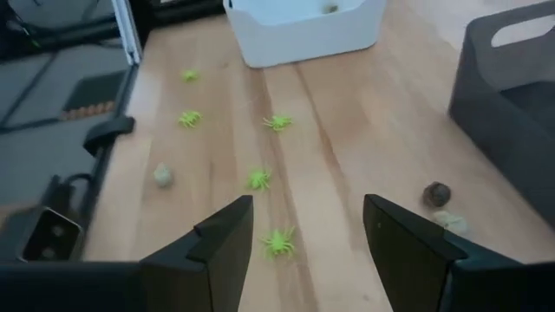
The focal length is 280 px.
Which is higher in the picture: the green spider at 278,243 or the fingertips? The fingertips
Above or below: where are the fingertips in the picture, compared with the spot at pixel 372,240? Above
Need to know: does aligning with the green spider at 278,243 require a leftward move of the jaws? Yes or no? Yes
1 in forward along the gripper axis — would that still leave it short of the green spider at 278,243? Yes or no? Yes
